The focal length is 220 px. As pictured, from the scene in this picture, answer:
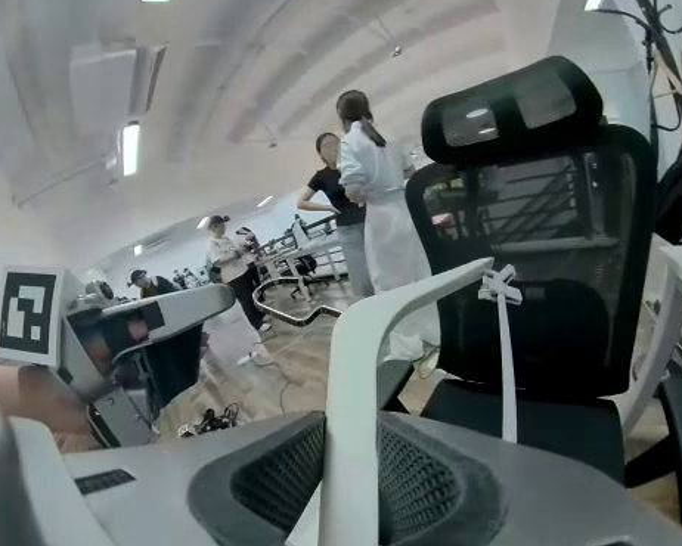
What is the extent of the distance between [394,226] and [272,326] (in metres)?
2.286

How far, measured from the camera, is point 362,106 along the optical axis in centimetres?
106.1

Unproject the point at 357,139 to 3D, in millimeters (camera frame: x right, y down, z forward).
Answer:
(77, -653, 1032)

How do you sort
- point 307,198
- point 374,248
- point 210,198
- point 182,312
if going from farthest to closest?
point 210,198
point 307,198
point 374,248
point 182,312

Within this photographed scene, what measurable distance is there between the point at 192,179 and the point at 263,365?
4.347m

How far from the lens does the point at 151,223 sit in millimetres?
3754

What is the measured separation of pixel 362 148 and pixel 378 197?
0.823ft

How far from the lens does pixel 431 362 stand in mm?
1196

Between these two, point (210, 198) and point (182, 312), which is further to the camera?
point (210, 198)

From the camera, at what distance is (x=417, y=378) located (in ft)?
3.782

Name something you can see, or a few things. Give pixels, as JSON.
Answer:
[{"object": "white hanger", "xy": [356, 375]}]

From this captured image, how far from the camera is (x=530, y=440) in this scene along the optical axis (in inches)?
12.22

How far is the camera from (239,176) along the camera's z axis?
4763 millimetres

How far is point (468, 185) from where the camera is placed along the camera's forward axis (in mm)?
450

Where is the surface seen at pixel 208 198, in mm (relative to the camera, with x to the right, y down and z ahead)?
(-2840, -1665, 4470)

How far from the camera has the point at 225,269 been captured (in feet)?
9.024

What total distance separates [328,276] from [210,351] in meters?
2.273

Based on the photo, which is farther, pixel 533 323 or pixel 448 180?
pixel 448 180
